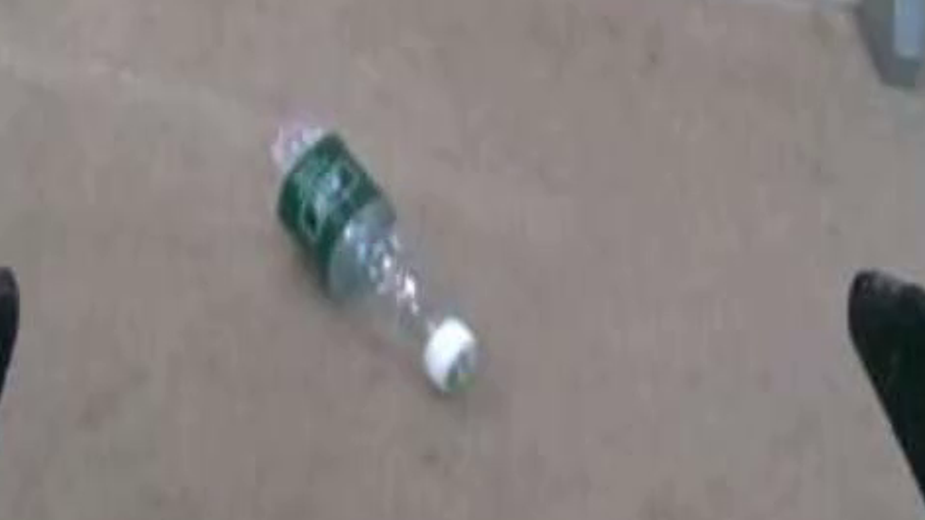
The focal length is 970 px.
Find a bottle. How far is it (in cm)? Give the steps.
Position in the image: (332, 207)
Endpoints: (325, 288), (401, 239)
Span in the image = √((401 − 325)² + (288 − 239)²) = 90 px
True span ≈ 5.3 cm
Depth = focal length × true span ÷ span in the image = 970 × 5.3 ÷ 90 = 57.1 cm
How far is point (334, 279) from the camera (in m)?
0.592
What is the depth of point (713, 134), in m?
0.847
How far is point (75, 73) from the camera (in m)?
0.763
